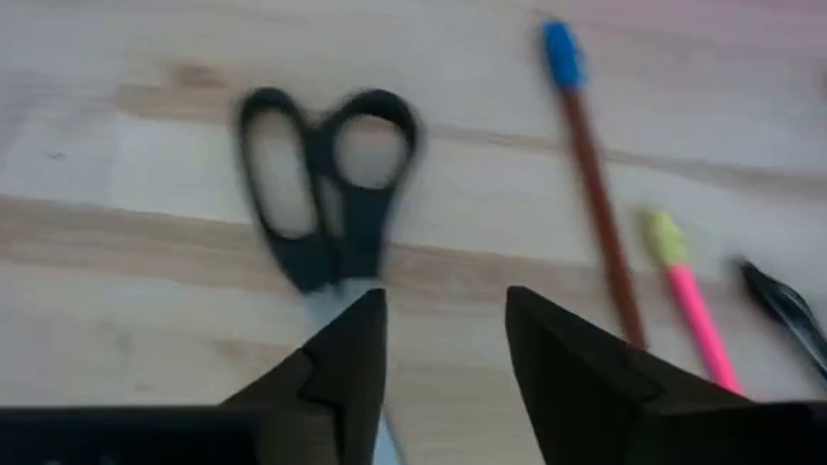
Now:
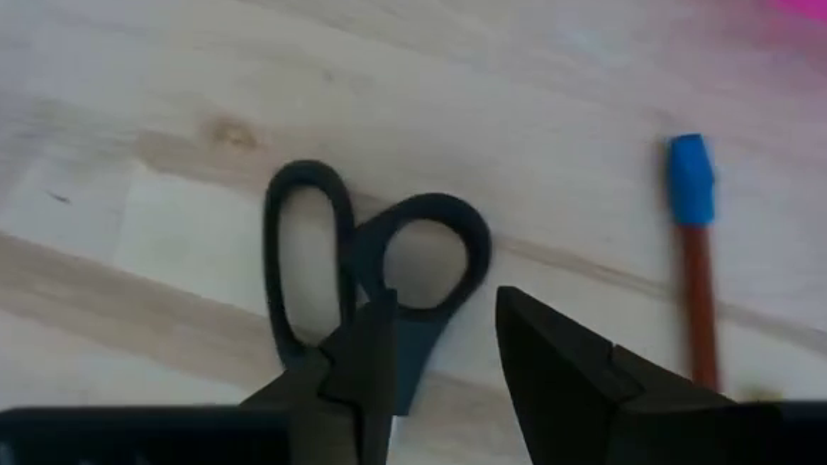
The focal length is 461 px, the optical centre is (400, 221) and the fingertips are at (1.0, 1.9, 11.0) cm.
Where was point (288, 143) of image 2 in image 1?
[243, 75]
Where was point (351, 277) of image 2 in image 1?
[314, 173]
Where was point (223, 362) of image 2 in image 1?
[222, 270]
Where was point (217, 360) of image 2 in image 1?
[217, 269]
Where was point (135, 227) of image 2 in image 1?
[126, 169]
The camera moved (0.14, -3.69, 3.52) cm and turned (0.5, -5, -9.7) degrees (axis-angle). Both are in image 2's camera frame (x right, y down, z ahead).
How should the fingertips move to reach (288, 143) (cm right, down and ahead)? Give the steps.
In image 1: (243, 75)
Lens distortion: small
Corrected for the turn = (243, 75) rotated by (-0.5, 5, 9.7) degrees = (312, 62)
Shift in y = 62 - 143 = -81 px
Pixels from centre = 62 - 221 = -159 px
Depth = (focal length * move down - pixels from centre * move ahead) / shift = (461 * (-3.69) - (-159) * 3.52) / (-81) = (-1701.09 - (-559.68)) / (-81) = -1141.41 / (-81) = 14.1 cm
Right of the camera = (x - centre x) * depth / focal length = (288 - 400) * 14.1 / 461 = -3.4 cm
Down from the camera = (y - centre y) * depth / focal length = (143 - 221) * 14.1 / 461 = -2.4 cm
From the fingertips = (right, down, depth) - fingertips = (-3.4, -2.4, 14.1) - (1.0, 1.9, 11.0) = (-4.4, -4.3, 3.1) cm
Is that point where the fingertips would close? no
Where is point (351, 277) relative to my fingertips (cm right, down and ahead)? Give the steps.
In image 1: (314, 173)
Lens distortion: small
Corrected for the turn = (314, 173) rotated by (-0.5, 5, 9.7) degrees = (364, 167)
Shift in y = 167 - 277 = -110 px
Pixels from centre = 167 - 221 = -54 px
Depth = (focal length * move down - pixels from centre * move ahead) / shift = (461 * (-3.69) - (-54) * 3.52) / (-110) = (-1701.09 - (-190.08)) / (-110) = -1511.01 / (-110) = 13.7 cm
Right of the camera = (x - centre x) * depth / focal length = (351 - 400) * 13.7 / 461 = -1.5 cm
Down from the camera = (y - centre y) * depth / focal length = (277 - 221) * 13.7 / 461 = 1.7 cm
From the fingertips = (right, down, depth) - fingertips = (-1.5, 1.7, 13.7) - (1.0, 1.9, 11.0) = (-2.5, -0.2, 2.7) cm
Is that point where the fingertips would close? no
